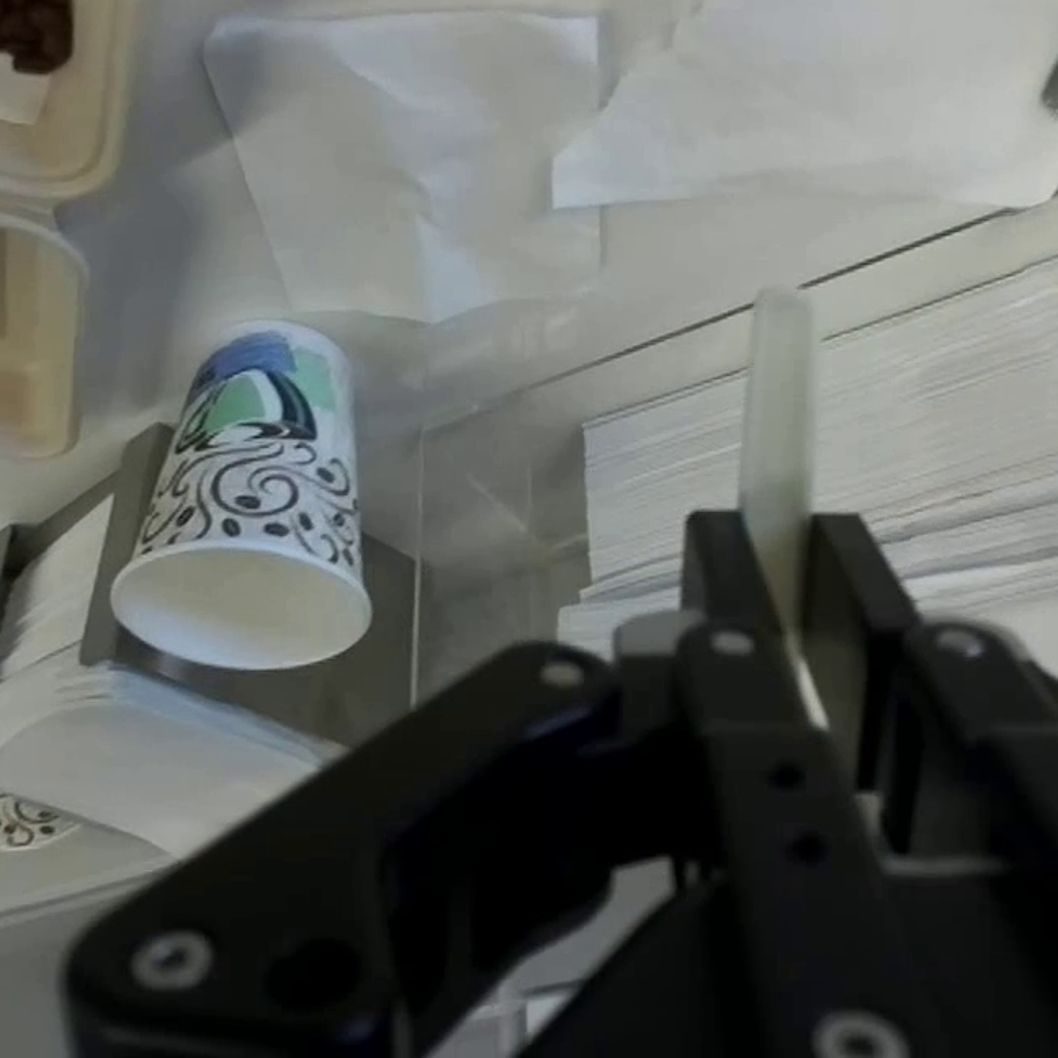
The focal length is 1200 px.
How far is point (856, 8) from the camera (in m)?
0.363
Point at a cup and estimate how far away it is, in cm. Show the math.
Position in the image: (236, 594)
Edges: (219, 348), (246, 668)
Size in the image = sqrt((246 - 219)**2 + (668 - 348)**2) = 321 px
Physical size ~ 12.2 cm
Depth = focal length * physical size / size in the image = 1200 * 12.2 / 321 = 45.6 cm
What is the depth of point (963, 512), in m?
0.410
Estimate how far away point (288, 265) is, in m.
0.442
